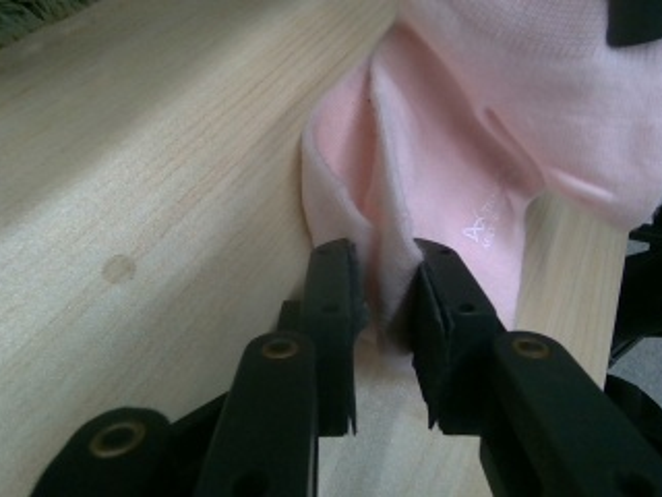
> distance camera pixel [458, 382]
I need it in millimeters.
roughly 69 millimeters
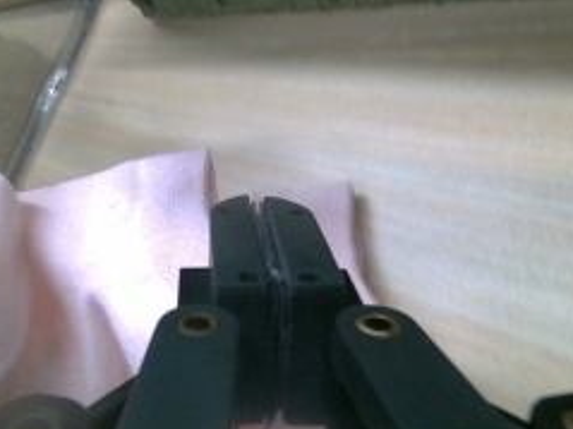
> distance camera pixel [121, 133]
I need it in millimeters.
roughly 239 millimeters
